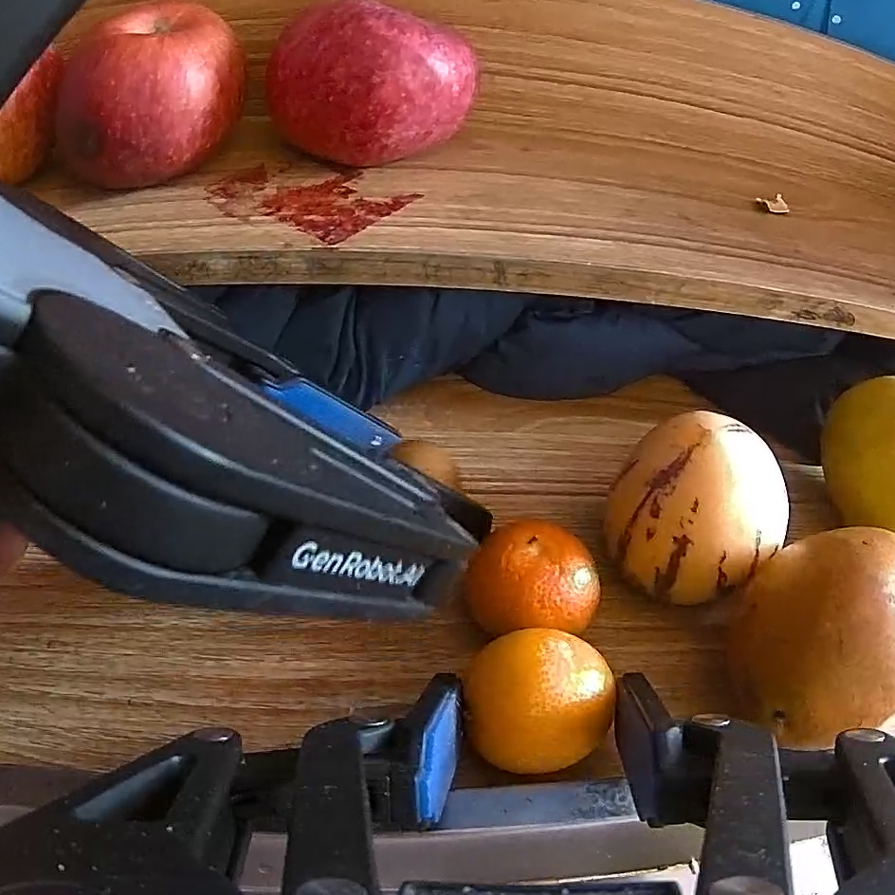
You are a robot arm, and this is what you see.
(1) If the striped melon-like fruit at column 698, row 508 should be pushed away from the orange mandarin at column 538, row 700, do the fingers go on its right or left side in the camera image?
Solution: Left
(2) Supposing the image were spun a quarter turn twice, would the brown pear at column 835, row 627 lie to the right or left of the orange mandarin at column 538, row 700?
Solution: Left
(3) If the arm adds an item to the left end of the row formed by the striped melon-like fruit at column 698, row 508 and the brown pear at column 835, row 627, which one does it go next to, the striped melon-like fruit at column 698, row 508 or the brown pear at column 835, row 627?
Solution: The striped melon-like fruit
